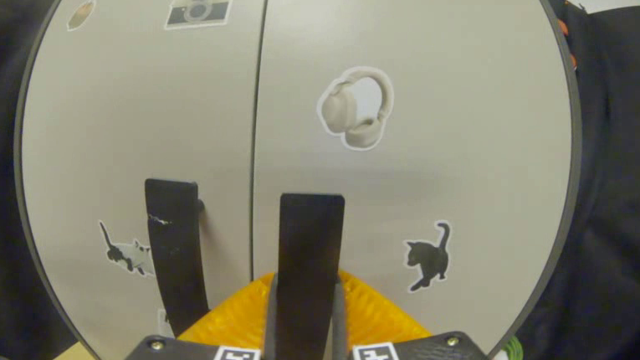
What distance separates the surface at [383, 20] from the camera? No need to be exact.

Roughly 138 mm.

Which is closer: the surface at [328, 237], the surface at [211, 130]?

The surface at [328, 237] is the nearer one.

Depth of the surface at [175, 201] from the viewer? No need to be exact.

About 118 mm.

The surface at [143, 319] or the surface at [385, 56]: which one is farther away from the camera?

The surface at [143, 319], it's more distant.

